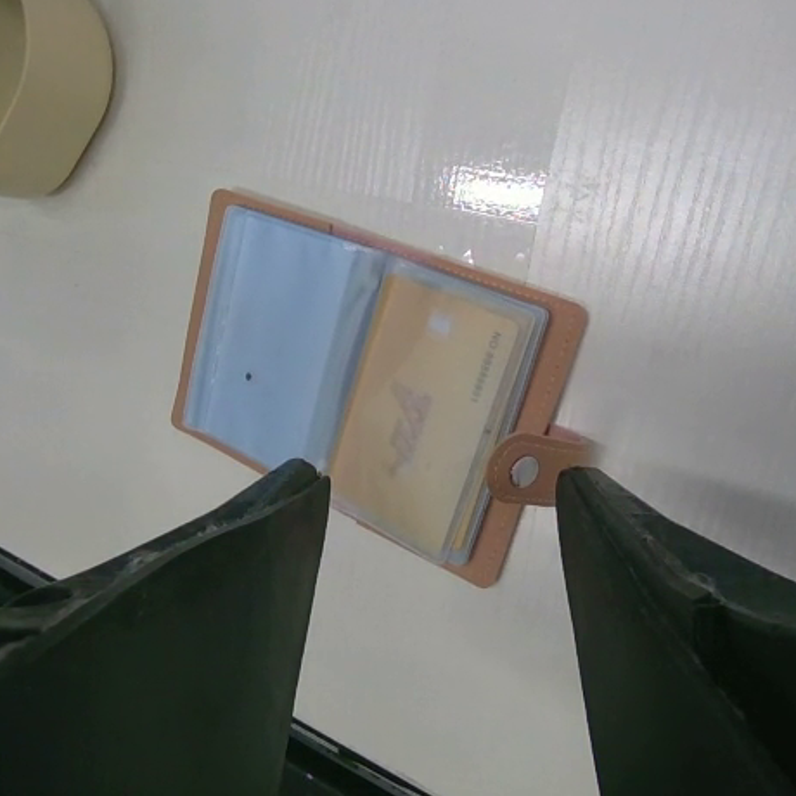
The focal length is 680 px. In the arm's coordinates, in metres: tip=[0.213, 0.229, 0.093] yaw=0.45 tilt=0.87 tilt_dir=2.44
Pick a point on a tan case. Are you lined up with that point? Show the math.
Tan case: at (556, 449)
Spot straight below the gripper: (519, 443)
Error right in the picture ~ 0.006 m
Error up in the picture ~ -0.003 m
Picture right, in the arm's axes = (cos(yaw), sin(yaw)) = (cos(0.45), sin(0.45)) = (0.900, 0.435)
Picture up, in the arm's axes = (-sin(yaw), cos(yaw)) = (-0.435, 0.900)
Move = error right * picture right + error up * picture up = 0.006 * (0.900, 0.435) + (-0.003) * (-0.435, 0.900) = (0.007, 0.000) m
New position = tip + move = (0.213, 0.229) + (0.007, 0.000) = (0.220, 0.229) m
Length of the move = sqrt(0.007**2 + 0.000**2) = 0.007 m
Lined up (within 0.02 m)? 0.007 < 0.02, so yes
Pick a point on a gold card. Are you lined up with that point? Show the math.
Gold card: at (442, 346)
Spot straight below the gripper: (519, 443)
Error right in the picture ~ -0.040 m
Error up in the picture ~ 0.026 m
Picture right, in the arm's axes = (cos(yaw), sin(yaw)) = (cos(0.45), sin(0.45)) = (0.900, 0.435)
Picture up, in the arm's axes = (-sin(yaw), cos(yaw)) = (-0.435, 0.900)
Move = error right * picture right + error up * picture up = -0.040 * (0.900, 0.435) + 0.026 * (-0.435, 0.900) = (-0.047, 0.006) m
New position = tip + move = (0.213, 0.229) + (-0.047, 0.006) = (0.166, 0.235) m
Length of the move = sqrt((-0.047)**2 + 0.006**2) = 0.047 m
Lined up (within 0.02 m)? 0.047 >= 0.02, so no
